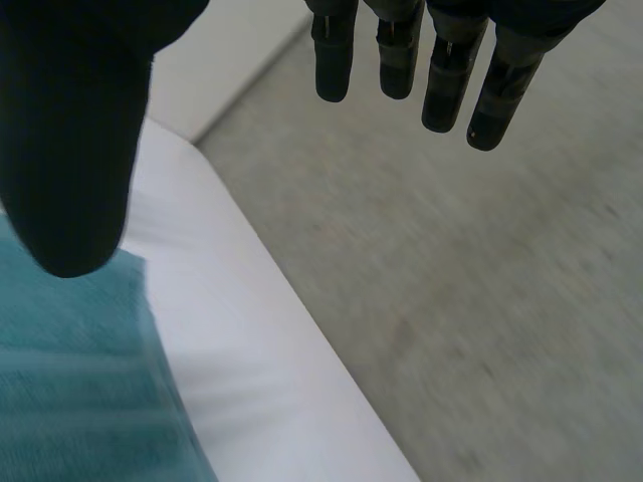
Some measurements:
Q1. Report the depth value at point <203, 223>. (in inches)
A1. About 24.3in.

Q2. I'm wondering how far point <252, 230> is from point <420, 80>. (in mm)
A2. About 397mm, straight-line.

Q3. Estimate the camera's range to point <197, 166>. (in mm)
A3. Looks like 782mm.

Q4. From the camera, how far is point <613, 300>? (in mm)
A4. Maybe 486mm.

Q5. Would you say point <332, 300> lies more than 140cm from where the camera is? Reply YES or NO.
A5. NO.

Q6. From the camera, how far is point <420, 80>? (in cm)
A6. Roughly 66.8cm from the viewpoint.

